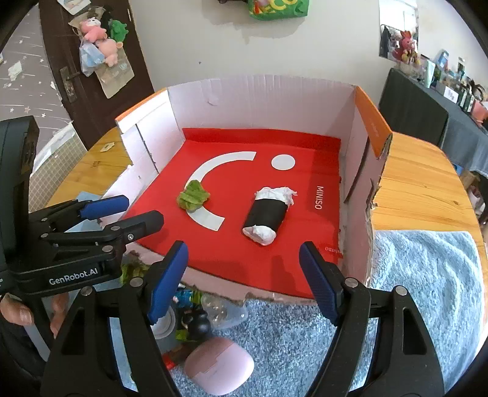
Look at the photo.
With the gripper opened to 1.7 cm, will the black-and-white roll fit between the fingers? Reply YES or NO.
NO
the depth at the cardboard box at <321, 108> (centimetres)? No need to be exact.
Around 21 cm.
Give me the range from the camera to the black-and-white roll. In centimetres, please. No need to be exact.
Its depth is about 17 cm.
